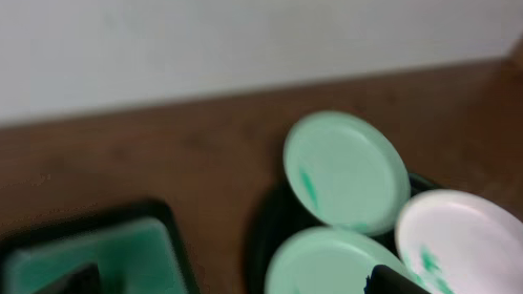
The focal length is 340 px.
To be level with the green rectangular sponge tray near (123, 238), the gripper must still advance 0.240 metres.
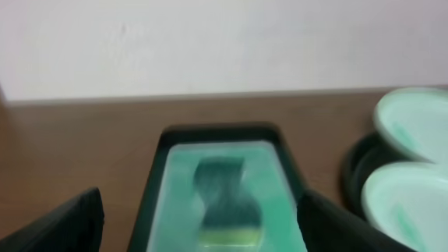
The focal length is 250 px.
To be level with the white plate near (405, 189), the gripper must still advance 0.172 metres.
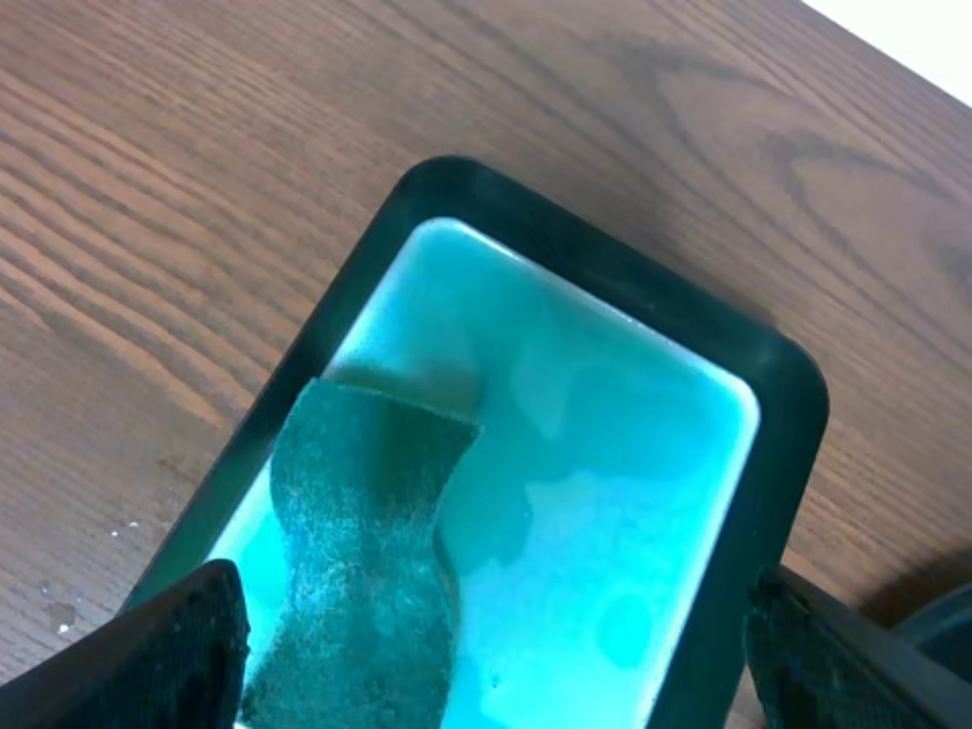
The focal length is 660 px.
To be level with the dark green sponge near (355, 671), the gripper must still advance 0.071 metres.
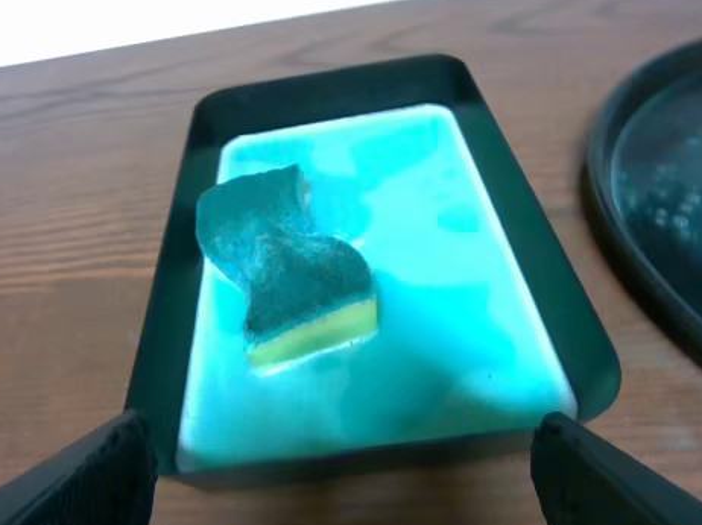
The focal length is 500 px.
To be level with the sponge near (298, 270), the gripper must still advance 0.138 metres.
